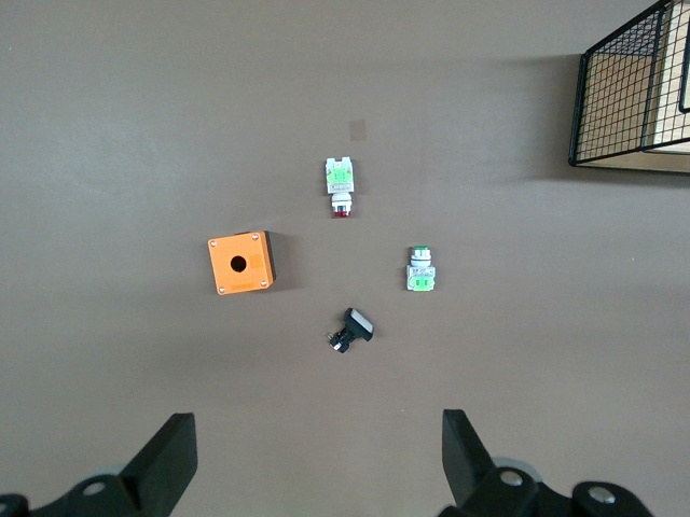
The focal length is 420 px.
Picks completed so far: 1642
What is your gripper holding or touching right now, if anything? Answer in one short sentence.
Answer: My gripper isn't holding or touching anything.
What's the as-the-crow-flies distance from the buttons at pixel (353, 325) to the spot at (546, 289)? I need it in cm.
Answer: 29.8 centimeters.
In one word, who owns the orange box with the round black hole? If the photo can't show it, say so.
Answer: Unknown
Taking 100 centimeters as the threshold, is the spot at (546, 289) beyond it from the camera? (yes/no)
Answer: No.
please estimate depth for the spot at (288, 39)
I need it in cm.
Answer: 58.2 centimeters.
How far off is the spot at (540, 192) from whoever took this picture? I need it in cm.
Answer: 61.2 centimeters.
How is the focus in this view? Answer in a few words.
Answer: Sharp and clear overall.
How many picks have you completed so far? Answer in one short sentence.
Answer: I have completed 1642 picks so far.
